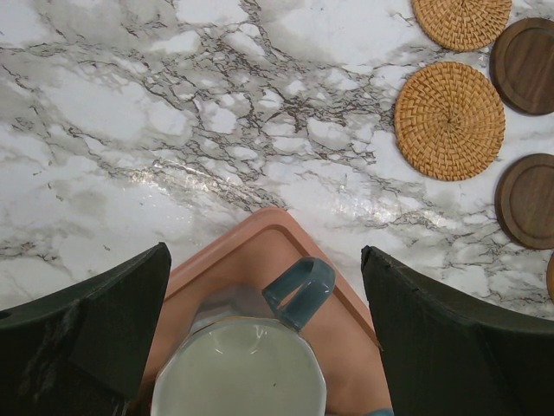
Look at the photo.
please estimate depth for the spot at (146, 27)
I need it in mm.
276 millimeters
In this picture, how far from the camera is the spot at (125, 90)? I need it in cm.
27.4 centimeters
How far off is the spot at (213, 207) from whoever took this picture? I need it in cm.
28.3 centimeters
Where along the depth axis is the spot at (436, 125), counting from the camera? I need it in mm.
301 millimeters
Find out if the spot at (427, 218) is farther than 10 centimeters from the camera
yes
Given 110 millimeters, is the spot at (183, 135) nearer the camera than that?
no
